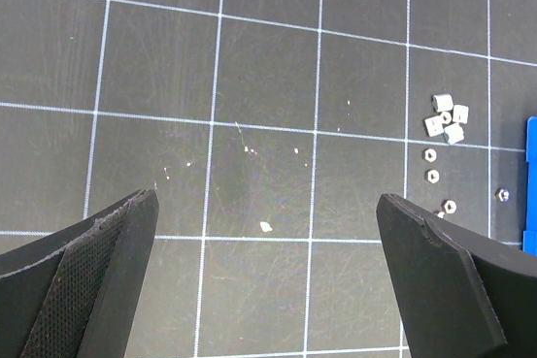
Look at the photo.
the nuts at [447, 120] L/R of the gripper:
Right.
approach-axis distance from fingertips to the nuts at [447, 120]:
214 millimeters.
